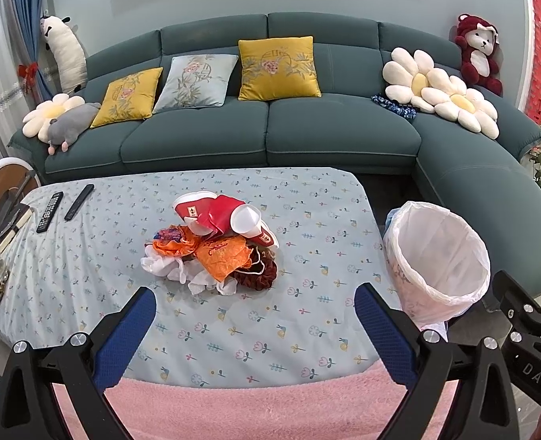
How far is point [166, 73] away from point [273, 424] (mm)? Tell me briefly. In the real scene, point [166, 73] and point [273, 424] are separated by 1693 millimetres, point to point.
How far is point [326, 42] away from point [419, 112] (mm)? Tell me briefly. In the real scene, point [326, 42] and point [419, 112] are separated by 691 millimetres, point to point.
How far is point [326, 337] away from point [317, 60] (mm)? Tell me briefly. In the real scene, point [326, 337] and point [317, 60] are separated by 1407 millimetres, point to point.
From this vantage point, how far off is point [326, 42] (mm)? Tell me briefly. Point [326, 42] appears at a camera distance of 1180 millimetres.
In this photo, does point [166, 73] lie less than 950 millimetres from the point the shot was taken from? no
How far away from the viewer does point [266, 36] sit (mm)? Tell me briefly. In this image, the depth of point [266, 36] is roughly 1199 millimetres.
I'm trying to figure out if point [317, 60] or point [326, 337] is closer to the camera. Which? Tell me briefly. In the comparison between point [317, 60] and point [326, 337], the closer to the camera is point [326, 337].
